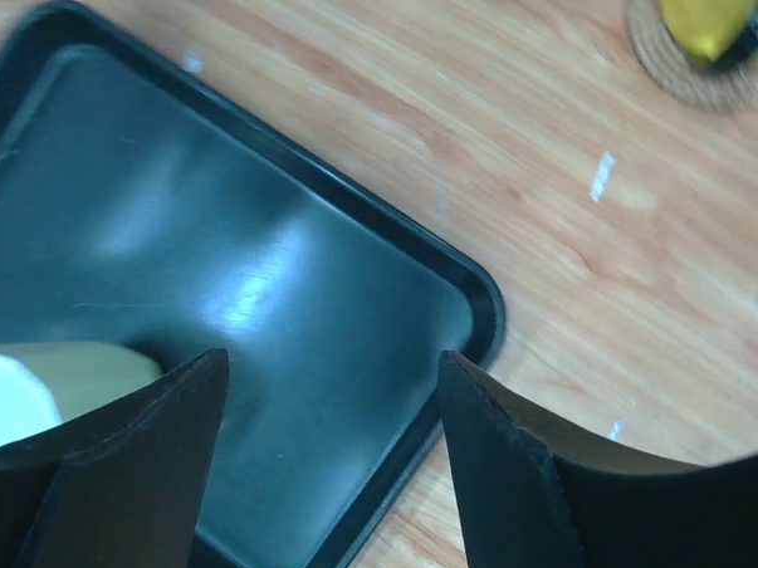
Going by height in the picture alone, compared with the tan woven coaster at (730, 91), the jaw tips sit lower.
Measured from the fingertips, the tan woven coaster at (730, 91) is 0.27 m away.
